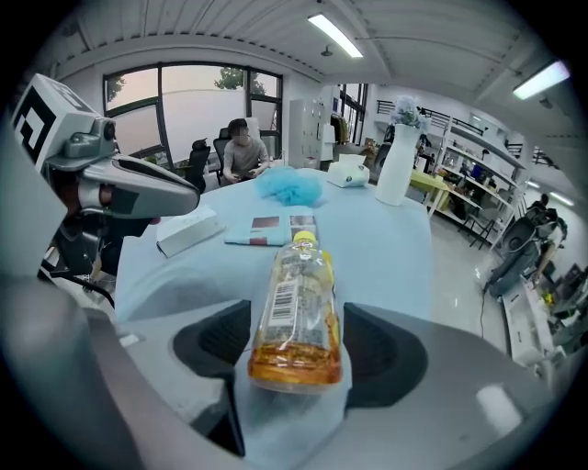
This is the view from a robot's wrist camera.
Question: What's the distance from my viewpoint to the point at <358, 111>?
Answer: 4925 mm.

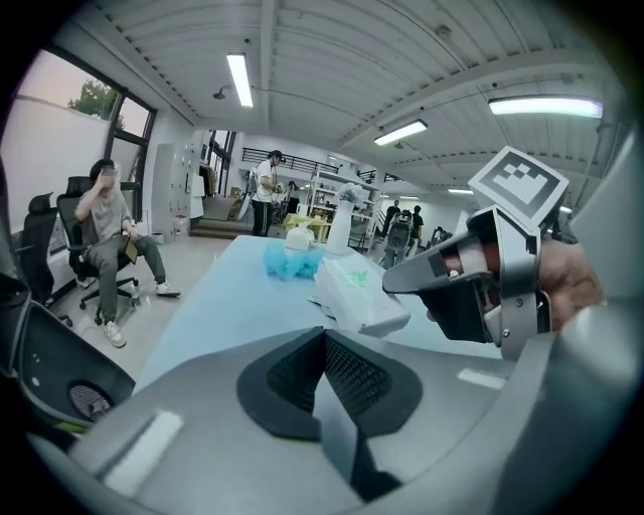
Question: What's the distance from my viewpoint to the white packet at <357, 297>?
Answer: 166 mm.

